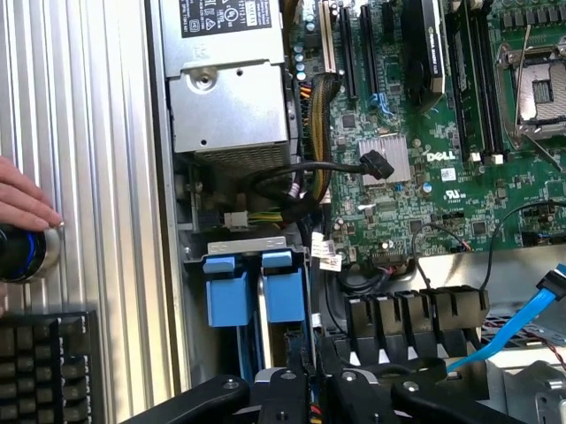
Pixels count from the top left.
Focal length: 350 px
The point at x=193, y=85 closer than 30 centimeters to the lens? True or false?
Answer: true
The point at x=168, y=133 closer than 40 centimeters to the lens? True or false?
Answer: true
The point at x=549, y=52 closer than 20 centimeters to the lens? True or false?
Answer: false
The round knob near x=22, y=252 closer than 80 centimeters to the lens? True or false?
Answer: true
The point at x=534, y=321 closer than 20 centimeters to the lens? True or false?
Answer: false
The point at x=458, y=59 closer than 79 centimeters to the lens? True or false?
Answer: true
